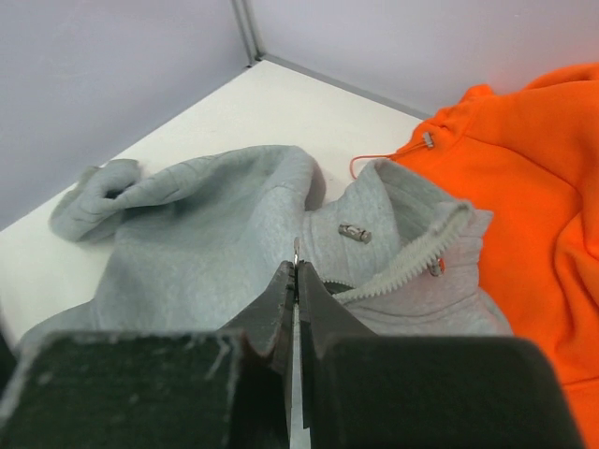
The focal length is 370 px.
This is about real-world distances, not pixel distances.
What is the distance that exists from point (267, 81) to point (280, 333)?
2.269 feet

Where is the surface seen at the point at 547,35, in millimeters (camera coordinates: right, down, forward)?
(265, -207, 389)

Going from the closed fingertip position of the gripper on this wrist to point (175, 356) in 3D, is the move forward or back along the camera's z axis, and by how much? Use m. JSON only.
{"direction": "back", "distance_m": 0.117}

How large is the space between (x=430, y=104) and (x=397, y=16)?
0.444 feet

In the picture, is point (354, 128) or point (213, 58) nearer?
point (354, 128)

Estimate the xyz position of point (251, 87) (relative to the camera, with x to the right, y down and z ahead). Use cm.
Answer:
(-9.5, -26.7, 69.5)

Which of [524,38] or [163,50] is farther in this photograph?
[163,50]

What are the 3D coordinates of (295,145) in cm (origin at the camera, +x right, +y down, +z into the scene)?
(-0.9, -12.7, 56.7)

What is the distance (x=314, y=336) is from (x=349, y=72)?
0.645 metres

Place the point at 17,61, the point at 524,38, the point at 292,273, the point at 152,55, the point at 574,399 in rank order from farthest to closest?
the point at 152,55
the point at 17,61
the point at 524,38
the point at 574,399
the point at 292,273

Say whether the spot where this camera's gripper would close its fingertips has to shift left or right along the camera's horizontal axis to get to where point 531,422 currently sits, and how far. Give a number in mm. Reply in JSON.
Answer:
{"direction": "right", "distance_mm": 20}

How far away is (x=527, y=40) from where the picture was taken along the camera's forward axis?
40.6cm

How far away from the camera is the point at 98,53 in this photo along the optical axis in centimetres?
59.8

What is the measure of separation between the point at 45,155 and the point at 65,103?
97 millimetres

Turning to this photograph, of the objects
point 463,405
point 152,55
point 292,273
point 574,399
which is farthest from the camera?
point 152,55

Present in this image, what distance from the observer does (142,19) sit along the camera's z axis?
61.7cm

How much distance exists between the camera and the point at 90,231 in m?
0.495

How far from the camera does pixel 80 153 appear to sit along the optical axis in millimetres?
656

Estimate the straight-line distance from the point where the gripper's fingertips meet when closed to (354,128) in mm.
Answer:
458

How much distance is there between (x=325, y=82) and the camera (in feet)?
2.177

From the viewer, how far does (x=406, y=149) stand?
48.6cm

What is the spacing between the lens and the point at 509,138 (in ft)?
1.309

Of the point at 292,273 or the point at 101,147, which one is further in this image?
the point at 101,147

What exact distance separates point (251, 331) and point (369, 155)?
0.471 metres

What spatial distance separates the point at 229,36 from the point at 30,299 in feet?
1.953

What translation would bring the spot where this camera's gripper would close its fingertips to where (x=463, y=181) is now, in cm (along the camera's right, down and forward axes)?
(18.6, -6.9, 26.1)

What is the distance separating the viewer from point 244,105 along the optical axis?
2.164ft
